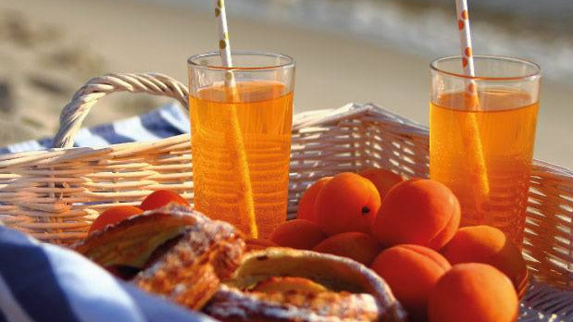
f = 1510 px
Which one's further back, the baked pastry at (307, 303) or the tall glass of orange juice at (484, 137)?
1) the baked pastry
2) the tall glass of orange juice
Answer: 2
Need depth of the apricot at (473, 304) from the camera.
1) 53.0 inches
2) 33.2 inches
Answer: 2
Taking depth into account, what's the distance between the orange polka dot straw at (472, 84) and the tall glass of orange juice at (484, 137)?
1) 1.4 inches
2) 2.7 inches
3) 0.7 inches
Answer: 1
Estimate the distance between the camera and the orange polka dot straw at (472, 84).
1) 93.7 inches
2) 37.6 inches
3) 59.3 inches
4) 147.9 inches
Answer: 2
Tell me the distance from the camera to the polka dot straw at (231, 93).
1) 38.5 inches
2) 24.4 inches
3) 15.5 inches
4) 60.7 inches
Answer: 1
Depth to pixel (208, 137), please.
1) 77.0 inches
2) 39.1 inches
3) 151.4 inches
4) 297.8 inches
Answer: 2
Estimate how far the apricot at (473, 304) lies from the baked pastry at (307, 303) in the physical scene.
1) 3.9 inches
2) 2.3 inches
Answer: 1
